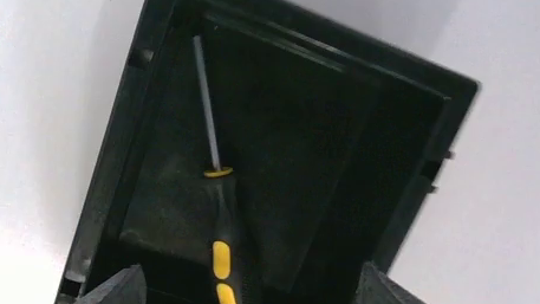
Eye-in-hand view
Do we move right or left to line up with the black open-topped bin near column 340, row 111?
right
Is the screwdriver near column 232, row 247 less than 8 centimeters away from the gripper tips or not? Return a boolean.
false
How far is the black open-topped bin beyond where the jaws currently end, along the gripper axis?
12 centimeters
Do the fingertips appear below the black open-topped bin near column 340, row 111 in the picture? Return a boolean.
true
